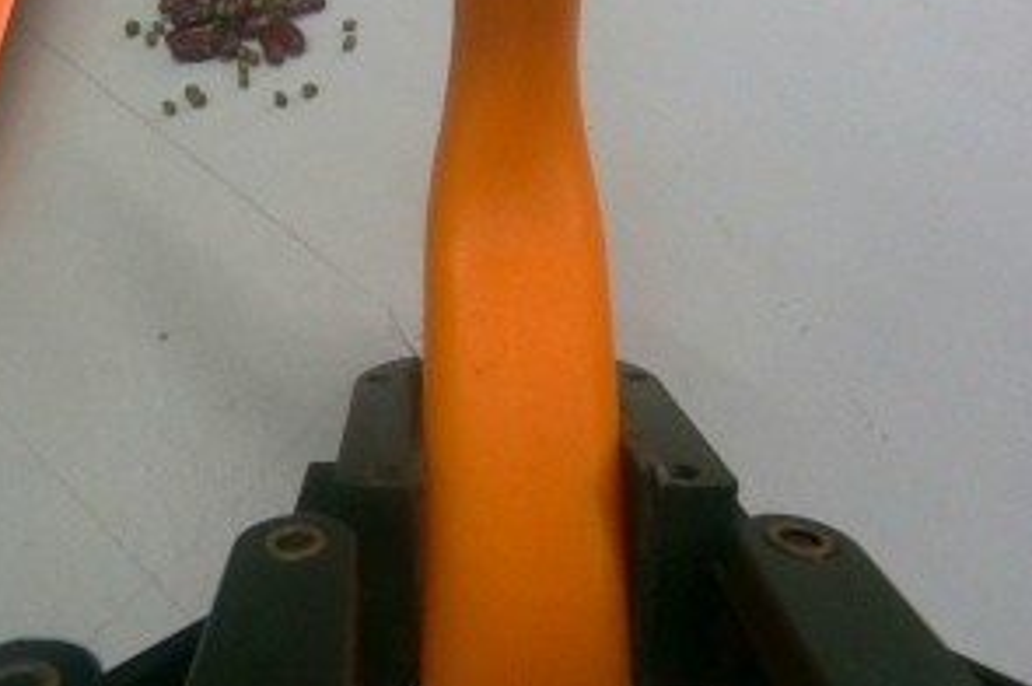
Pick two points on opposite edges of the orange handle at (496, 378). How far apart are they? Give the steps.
Real size ≈ 2.2 cm
Edge pixels: (425, 378), (613, 378)
Size in the image = 613 - 425 = 188 px
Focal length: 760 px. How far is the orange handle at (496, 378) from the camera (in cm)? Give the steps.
Depth = focal length · real size / size in the image = 760 · 2.2 / 188 = 8.9 cm
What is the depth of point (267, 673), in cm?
5.5
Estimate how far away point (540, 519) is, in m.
0.081
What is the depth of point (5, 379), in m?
0.206
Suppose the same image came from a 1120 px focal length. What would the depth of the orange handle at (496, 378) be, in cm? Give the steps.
Depth = focal length · real size / size in the image = 1120 · 2.2 / 188 = 13.1 cm
